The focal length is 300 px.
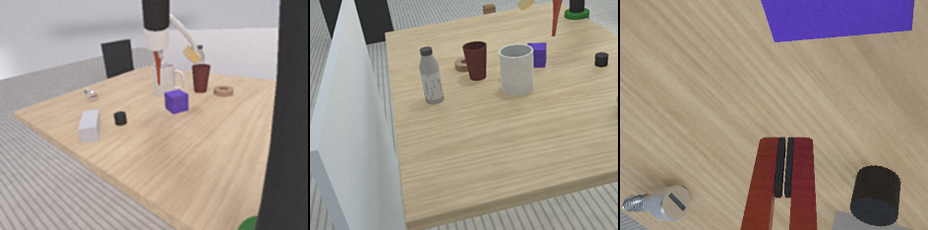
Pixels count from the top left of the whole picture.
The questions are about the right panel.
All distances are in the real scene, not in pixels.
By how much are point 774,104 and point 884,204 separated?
0.346ft

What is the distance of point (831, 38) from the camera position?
17.2cm

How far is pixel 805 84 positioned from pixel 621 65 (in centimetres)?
15.6

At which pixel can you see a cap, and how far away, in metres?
(876,196), 0.206 metres

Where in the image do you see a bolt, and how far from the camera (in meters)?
(661,202), 0.336 meters

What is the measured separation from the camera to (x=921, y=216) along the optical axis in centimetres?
24.5

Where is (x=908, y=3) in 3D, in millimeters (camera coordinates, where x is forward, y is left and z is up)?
(94, -44, 37)

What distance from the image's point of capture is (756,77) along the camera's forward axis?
214 mm

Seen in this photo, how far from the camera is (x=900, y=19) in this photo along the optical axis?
98 millimetres

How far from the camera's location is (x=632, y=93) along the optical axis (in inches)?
11.05

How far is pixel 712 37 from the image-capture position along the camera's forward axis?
0.206 metres

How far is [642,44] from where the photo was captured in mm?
236

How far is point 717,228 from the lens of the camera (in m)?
0.408

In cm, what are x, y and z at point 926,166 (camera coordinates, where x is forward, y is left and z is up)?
(20.7, -10.9, -3.7)
